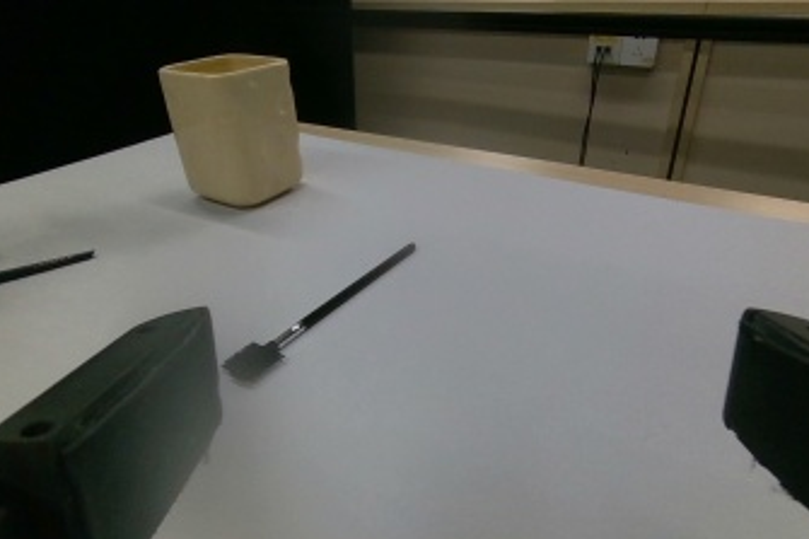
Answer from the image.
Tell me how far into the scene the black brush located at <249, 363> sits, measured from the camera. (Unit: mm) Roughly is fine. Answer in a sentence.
Along the camera's viewing axis, the black brush located at <249, 363> is 271 mm out.

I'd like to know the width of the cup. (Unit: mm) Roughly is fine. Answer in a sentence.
Width-wise, the cup comes in at 98 mm.

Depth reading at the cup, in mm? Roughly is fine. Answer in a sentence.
The estimated depth of the cup from the camera is 392 mm.

